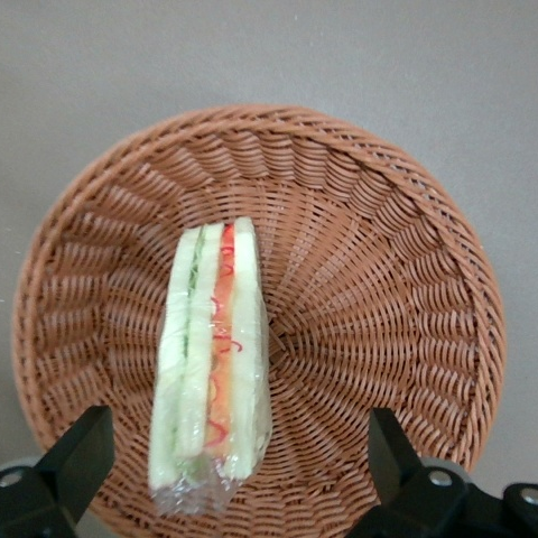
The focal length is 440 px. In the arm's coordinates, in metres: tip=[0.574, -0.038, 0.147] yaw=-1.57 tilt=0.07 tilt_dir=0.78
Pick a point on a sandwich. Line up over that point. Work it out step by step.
Sandwich: at (212, 359)
Going straight down, the gripper lands at: (257, 367)
Error right in the picture ≈ -0.022 m
Error up in the picture ≈ 0.006 m
Picture right, in the arm's axes = (cos(yaw), sin(yaw)) = (cos(-1.57), sin(-1.57)) = (0.001, -1.000)
Picture up, in the arm's axes = (-sin(yaw), cos(yaw)) = (1.000, 0.001)
Move = error right × picture right + error up × picture up = -0.022 × (0.001, -1.000) + 0.006 × (1.000, 0.001) = (0.006, 0.022) m
Target = tip + move = (0.574, -0.038) + (0.006, 0.022) = (0.580, -0.016) m
Distance to move = √(0.006² + 0.022²) = 0.023 m
Lined up before the move (within 0.02 m)? 0.023 ≥ 0.02, so no
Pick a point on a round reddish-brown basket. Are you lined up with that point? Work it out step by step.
Round reddish-brown basket: at (386, 281)
Going straight down, the gripper lands at: (257, 367)
Error right in the picture ≈ 0.079 m
Error up in the picture ≈ 0.032 m
Picture right, in the arm's axes = (cos(yaw), sin(yaw)) = (cos(-1.57), sin(-1.57)) = (0.001, -1.000)
Picture up, in the arm's axes = (-sin(yaw), cos(yaw)) = (1.000, 0.001)
Move = error right × picture right + error up × picture up = 0.079 × (0.001, -1.000) + 0.032 × (1.000, 0.001) = (0.032, -0.079) m
Target = tip + move = (0.574, -0.038) + (0.032, -0.079) = (0.606, -0.117) m
Distance to move = √(0.032² + (-0.079)²) = 0.085 m
Lined up (within 0.02 m)? 0.085 ≥ 0.02, so no
